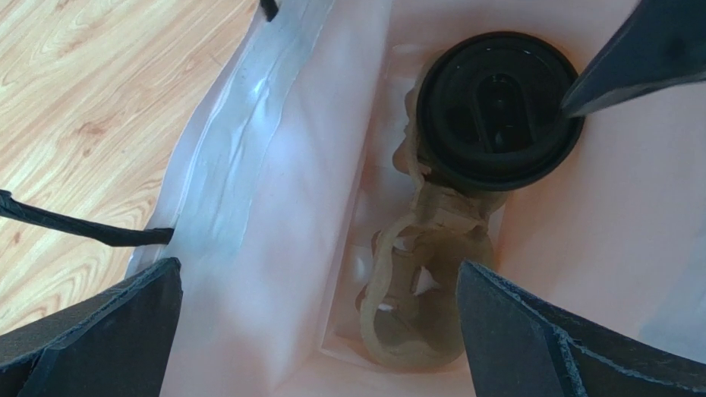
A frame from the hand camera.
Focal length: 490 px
Q1. Between the spot at (130, 281) and the spot at (386, 372), what's closest to the camera?
A1. spot at (130, 281)

Q2. Check the photo: how much farther is the spot at (14, 296) than the spot at (513, 392)? Use cm. Number only.
A2. 29.6

Q3. Who is nearer to the camera, the spot at (168, 234) or the spot at (67, 18)?
A3. spot at (168, 234)

Q4. Tell me the distance from the viewpoint to the spot at (11, 263). Use cm. Number only.
A4. 40.5

Q5. What is the Euclidean distance between the spot at (130, 281) and the spot at (67, 18)? Use cm. Number only.
A5. 41.3

